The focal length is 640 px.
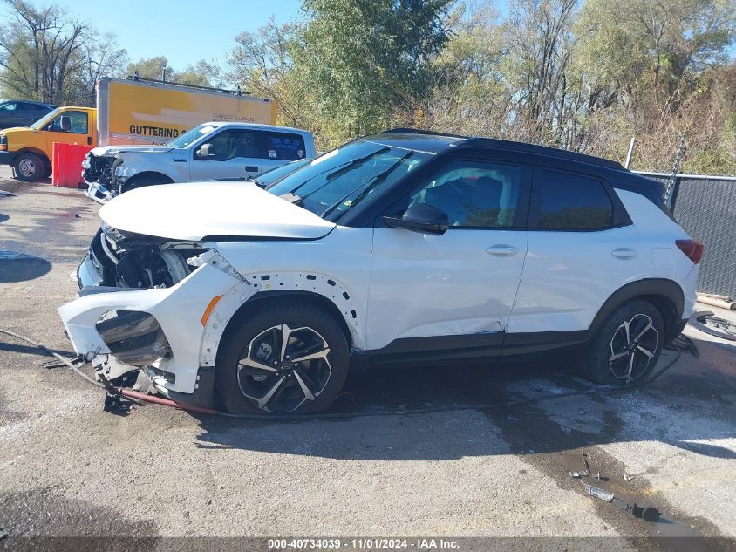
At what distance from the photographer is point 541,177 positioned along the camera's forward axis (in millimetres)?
4919

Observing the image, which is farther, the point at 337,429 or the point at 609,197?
the point at 609,197

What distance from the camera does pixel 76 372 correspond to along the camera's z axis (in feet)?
14.8

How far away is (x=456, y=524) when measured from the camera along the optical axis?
10.8ft

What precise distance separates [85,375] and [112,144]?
507 inches

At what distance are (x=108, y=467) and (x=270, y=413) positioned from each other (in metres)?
1.04

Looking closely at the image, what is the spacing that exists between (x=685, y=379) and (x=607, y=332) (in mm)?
1315

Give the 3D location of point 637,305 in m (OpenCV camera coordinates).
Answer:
(2.29, 0.25, 5.40)

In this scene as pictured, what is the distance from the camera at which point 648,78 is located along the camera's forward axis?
2338cm

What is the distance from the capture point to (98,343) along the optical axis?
11.9ft

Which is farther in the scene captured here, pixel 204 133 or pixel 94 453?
pixel 204 133

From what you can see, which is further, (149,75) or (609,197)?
(149,75)

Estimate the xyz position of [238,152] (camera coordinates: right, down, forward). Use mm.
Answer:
(-2415, -2309, 11842)

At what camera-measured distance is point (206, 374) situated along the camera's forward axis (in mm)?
3804

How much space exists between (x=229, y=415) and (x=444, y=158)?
2.29 meters

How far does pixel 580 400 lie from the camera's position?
16.9 ft

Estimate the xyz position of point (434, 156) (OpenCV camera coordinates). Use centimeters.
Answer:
(47, -85, 450)

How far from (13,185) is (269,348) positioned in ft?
46.1

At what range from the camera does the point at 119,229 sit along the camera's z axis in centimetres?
400

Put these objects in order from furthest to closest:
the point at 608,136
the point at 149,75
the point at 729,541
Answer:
the point at 149,75, the point at 608,136, the point at 729,541

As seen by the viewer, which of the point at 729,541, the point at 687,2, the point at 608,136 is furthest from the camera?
the point at 687,2

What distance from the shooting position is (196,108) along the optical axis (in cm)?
1659

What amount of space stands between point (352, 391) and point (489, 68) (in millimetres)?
22417
